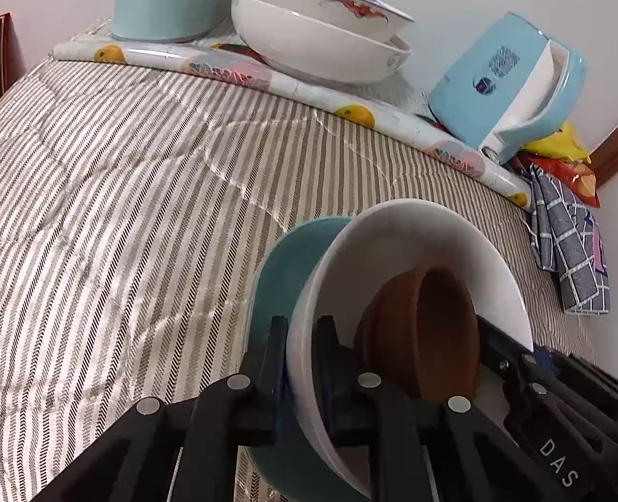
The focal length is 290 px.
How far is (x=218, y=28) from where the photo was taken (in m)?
0.270

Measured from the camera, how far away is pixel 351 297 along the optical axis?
117 mm

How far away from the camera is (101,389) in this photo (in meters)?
0.101

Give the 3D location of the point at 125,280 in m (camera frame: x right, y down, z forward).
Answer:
(-0.094, 0.015, 0.130)

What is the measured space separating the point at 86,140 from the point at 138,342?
0.147 m

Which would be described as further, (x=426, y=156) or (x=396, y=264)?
(x=426, y=156)

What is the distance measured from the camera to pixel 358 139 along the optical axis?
0.808 feet

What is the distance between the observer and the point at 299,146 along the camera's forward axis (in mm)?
216

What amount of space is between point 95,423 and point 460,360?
17.5 centimetres

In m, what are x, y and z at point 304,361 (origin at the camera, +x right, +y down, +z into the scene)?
(-0.001, 0.030, 0.077)

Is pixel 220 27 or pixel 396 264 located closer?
pixel 396 264

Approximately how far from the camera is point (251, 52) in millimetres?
244

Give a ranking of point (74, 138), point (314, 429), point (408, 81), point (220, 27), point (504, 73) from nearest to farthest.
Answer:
1. point (314, 429)
2. point (74, 138)
3. point (504, 73)
4. point (220, 27)
5. point (408, 81)

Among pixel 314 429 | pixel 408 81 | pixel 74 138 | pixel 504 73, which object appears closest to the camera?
pixel 314 429

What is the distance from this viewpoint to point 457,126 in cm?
30.3

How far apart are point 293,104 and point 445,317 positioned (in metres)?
0.211

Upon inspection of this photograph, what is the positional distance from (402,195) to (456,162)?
9.9 cm

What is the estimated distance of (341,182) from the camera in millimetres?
212

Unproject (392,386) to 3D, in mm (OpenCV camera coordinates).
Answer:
(24, 38, 74)

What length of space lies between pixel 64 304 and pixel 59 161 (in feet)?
0.339

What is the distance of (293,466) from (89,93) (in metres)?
0.291

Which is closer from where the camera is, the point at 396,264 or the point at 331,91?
the point at 396,264

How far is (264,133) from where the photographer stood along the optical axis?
0.683ft
